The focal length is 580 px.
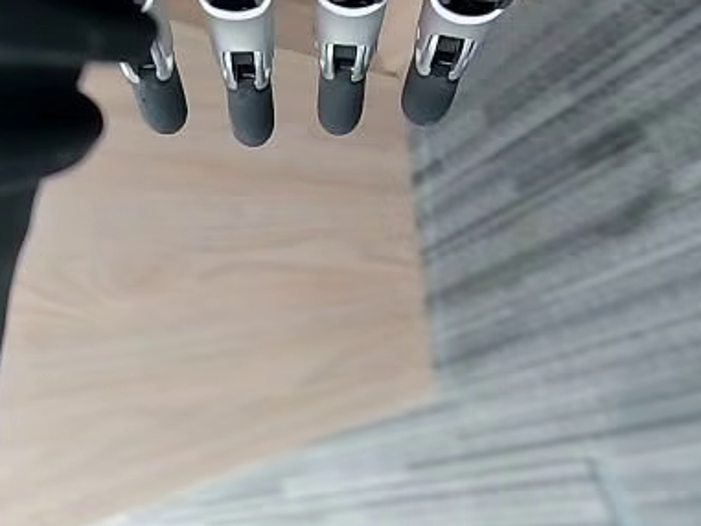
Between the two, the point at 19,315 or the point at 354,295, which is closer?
the point at 19,315

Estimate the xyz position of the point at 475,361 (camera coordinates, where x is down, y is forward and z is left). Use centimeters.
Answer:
(12.6, 79.1, -15.5)

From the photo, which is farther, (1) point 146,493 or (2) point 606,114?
(2) point 606,114

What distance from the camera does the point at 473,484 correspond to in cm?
81.7

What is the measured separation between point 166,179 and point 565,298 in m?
0.467

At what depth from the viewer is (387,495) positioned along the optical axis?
91.3 centimetres

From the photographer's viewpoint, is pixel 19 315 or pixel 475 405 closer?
pixel 19 315

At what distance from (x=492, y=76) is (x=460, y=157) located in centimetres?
10.0

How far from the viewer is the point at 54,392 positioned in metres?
0.400

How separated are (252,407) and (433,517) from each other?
17.27 inches

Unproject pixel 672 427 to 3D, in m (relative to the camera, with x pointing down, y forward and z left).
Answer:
(0.166, 0.664, -0.318)

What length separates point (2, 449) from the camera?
36.9 centimetres

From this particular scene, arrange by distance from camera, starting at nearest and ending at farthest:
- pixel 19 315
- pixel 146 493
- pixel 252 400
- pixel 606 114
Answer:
1. pixel 19 315
2. pixel 146 493
3. pixel 252 400
4. pixel 606 114

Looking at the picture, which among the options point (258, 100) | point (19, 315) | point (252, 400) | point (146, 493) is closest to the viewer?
point (258, 100)

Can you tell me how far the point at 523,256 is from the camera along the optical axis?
73.3 cm

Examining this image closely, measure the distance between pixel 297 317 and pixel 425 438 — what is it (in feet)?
1.154

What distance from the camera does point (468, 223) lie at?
77.0 cm

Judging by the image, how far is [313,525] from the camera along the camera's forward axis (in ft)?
3.368

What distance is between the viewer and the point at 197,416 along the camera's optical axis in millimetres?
497

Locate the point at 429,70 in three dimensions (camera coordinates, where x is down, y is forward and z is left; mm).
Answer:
(-52, 164, -21)

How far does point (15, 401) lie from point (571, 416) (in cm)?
59.8

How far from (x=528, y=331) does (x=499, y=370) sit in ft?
0.213

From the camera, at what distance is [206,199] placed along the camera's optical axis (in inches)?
20.63
